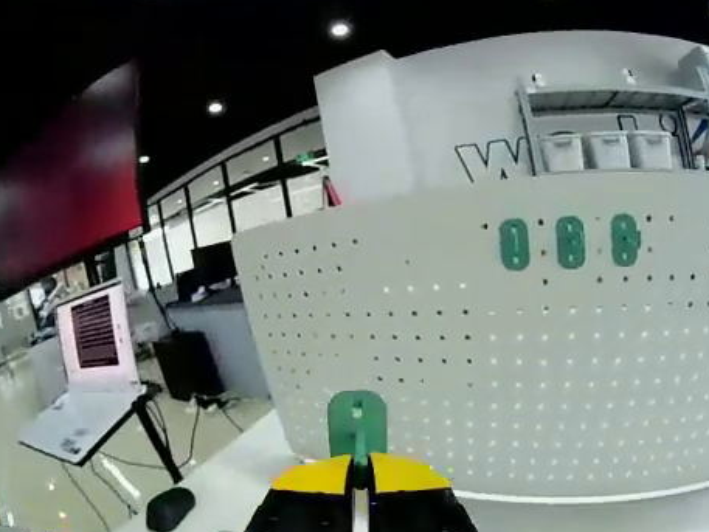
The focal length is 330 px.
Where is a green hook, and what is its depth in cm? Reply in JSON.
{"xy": [357, 424], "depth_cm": 13.1}
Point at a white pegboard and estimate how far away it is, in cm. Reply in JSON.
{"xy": [511, 369], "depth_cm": 29.1}
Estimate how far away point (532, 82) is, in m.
1.507
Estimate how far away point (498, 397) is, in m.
0.306
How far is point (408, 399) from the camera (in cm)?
35.8
